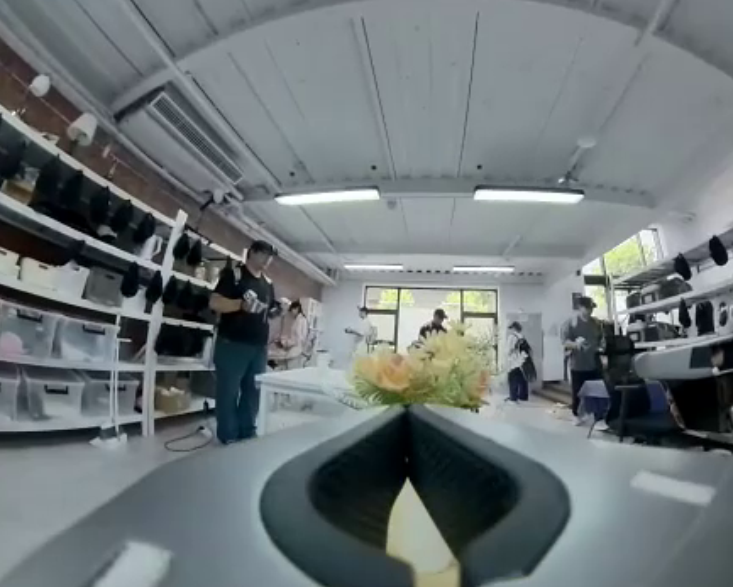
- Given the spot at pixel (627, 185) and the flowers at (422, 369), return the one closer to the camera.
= flowers at (422, 369)
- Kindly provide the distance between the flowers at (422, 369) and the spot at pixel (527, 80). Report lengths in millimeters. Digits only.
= 2316
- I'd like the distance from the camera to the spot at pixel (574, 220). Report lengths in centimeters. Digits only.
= 299.5
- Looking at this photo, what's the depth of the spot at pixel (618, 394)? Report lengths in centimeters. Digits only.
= 123.8
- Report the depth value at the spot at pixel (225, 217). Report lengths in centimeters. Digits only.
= 329.9
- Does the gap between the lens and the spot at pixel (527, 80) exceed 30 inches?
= Yep
